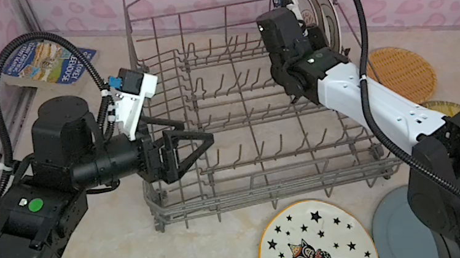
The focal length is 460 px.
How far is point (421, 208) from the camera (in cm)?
57.8
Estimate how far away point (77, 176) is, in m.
0.566
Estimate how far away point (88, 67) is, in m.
0.596
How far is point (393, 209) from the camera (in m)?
0.903
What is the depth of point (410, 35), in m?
1.225
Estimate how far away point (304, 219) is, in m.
0.890
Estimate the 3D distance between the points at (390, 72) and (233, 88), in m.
0.403
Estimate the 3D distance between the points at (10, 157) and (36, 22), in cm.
74.5
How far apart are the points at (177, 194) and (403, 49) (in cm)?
67.7
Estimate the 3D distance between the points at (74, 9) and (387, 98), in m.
0.887
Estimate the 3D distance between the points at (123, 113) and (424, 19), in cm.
93.8
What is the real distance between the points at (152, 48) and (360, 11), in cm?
56.6
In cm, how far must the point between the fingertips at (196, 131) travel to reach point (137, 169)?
10.6
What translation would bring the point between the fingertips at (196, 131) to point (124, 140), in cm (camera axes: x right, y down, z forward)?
-9.0, 0.2, -7.0
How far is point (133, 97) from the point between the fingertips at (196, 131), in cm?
11.5
